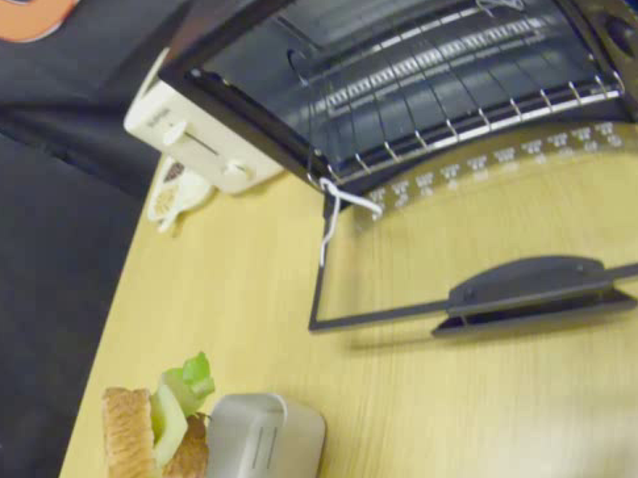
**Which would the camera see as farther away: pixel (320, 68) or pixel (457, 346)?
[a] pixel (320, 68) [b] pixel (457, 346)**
a

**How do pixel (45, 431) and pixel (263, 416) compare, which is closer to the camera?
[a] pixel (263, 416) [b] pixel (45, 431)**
a

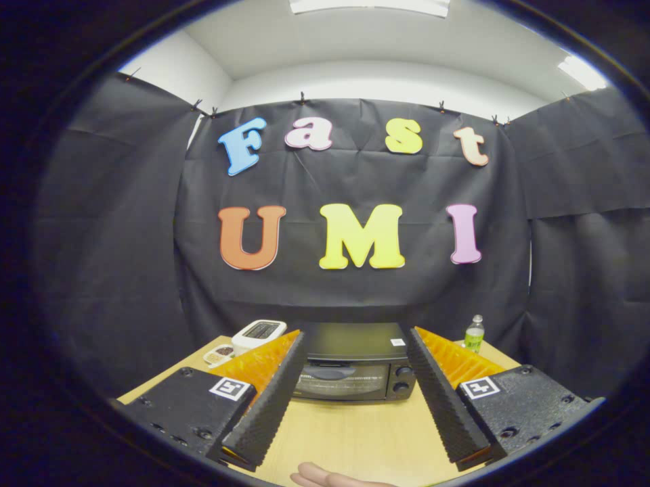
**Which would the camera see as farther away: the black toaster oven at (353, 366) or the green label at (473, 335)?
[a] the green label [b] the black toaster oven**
a

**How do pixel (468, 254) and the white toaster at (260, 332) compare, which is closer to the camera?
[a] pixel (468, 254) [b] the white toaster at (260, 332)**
b

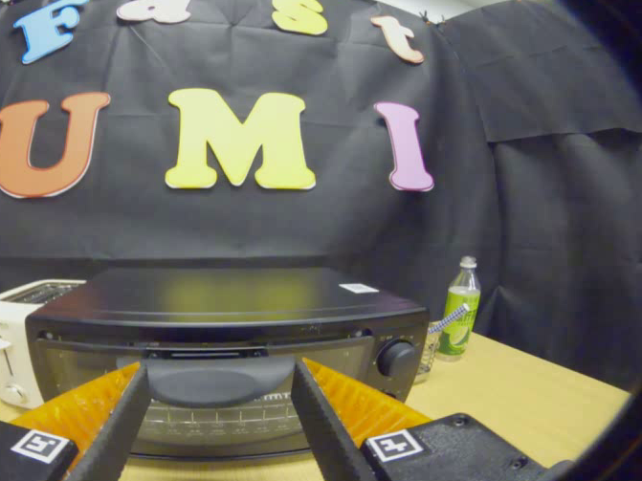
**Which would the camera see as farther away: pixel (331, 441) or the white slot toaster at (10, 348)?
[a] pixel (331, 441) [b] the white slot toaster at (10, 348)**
b

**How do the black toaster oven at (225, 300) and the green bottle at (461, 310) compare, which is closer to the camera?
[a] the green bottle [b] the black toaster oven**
b

